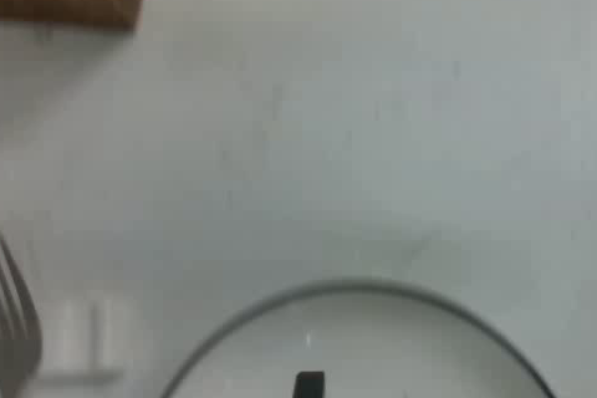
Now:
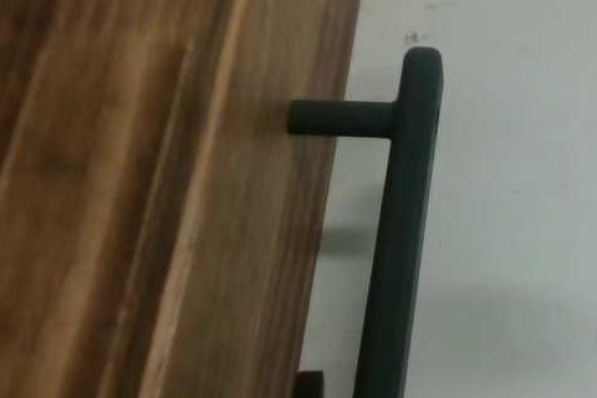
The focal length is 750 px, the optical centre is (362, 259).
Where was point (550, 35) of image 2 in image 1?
out of view
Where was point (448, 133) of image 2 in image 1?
out of view
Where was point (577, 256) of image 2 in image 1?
out of view
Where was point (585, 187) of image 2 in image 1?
out of view
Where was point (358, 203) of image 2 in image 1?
out of view
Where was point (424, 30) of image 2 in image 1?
out of view
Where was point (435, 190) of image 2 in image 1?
out of view
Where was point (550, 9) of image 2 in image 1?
out of view
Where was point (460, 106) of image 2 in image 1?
out of view
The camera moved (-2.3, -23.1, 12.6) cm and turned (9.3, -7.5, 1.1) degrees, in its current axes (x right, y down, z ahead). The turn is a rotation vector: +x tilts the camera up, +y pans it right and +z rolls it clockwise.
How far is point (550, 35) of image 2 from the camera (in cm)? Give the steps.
Same point in image 1: out of view, so can't triangulate
Estimated depth ≈ 35.4 cm
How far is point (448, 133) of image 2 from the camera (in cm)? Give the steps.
Same point in image 1: out of view, so can't triangulate
Estimated depth ≈ 35.1 cm
